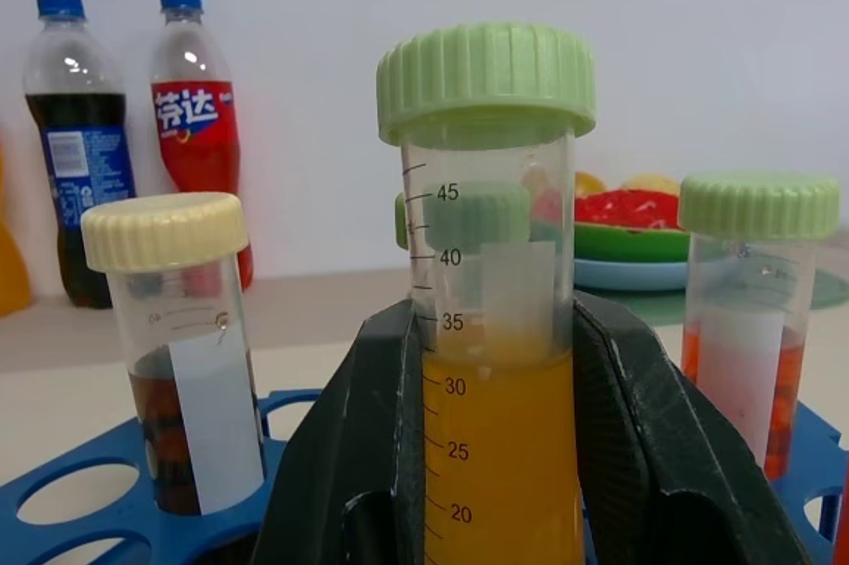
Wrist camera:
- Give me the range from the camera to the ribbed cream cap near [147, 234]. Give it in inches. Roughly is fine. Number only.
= 5
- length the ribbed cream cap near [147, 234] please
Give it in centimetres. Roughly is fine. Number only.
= 3
